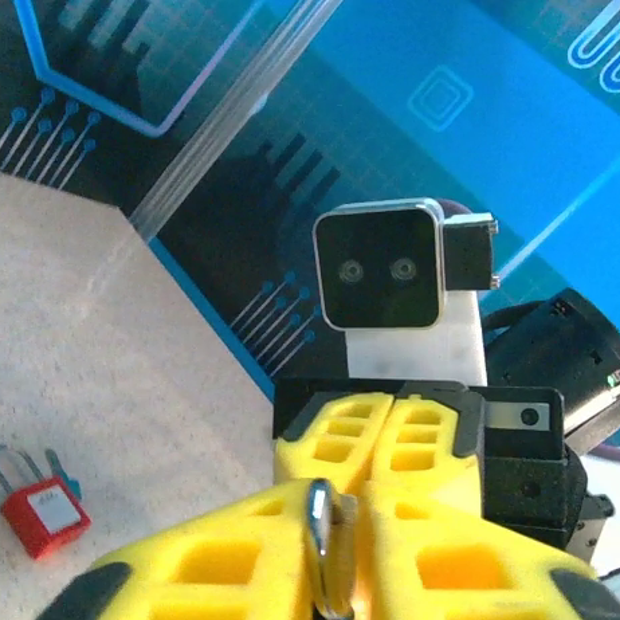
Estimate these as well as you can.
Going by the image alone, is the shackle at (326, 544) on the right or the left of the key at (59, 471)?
right
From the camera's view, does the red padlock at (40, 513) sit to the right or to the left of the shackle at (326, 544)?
left
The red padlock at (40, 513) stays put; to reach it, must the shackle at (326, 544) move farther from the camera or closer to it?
farther
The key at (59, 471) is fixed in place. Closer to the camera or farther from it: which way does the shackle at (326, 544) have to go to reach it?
farther
